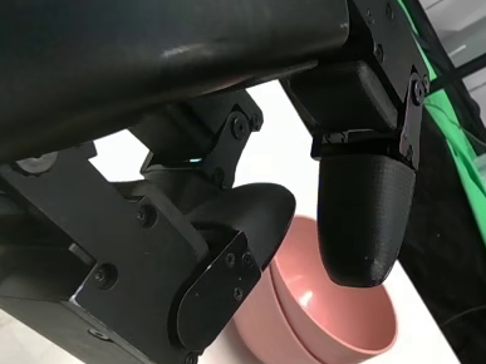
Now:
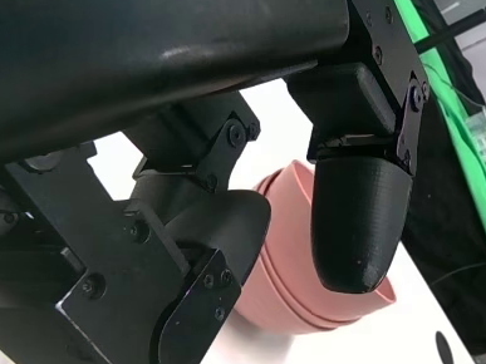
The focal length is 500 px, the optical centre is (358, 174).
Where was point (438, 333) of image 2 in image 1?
out of view
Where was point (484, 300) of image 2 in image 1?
out of view
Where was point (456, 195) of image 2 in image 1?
[466, 234]
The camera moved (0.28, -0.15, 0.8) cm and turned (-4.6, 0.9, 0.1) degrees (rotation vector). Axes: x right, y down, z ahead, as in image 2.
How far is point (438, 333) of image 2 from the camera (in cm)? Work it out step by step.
Match in image 1: out of view, so can't triangulate
Depth ~ 71.8 cm
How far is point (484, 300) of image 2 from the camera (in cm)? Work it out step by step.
Match in image 1: out of view, so can't triangulate
Depth ~ 115.1 cm
